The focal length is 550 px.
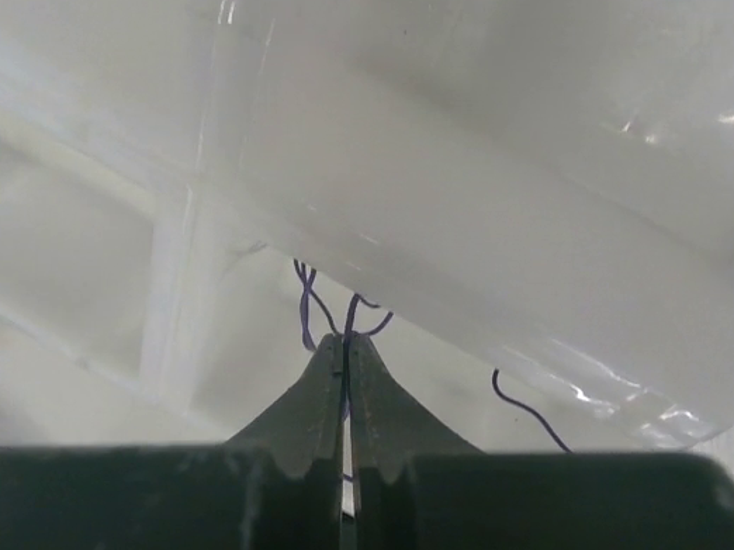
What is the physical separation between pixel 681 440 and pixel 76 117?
0.576 feet

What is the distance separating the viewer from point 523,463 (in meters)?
0.03

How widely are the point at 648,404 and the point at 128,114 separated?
0.481 ft

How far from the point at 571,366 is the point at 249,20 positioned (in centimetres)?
10.8

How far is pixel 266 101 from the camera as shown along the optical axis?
0.12 meters

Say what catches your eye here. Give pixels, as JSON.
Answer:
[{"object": "clear tray", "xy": [463, 215]}, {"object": "thin dark purple cable", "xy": [304, 303]}]

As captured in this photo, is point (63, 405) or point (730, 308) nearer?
point (730, 308)

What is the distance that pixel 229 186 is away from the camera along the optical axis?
0.452ft

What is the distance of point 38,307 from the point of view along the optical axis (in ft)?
0.71

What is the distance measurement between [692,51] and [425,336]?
0.15 metres

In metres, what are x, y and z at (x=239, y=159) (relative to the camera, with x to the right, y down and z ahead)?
(-0.031, -0.028, 0.132)

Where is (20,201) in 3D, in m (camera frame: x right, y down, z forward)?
(-0.162, -0.034, 0.250)

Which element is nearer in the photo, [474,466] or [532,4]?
[474,466]

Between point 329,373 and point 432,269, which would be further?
point 432,269

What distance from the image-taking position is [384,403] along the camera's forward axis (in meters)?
0.09

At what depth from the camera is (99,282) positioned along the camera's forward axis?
0.776 feet

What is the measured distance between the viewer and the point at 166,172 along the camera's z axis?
0.466 feet

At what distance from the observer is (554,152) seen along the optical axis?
0.599 feet
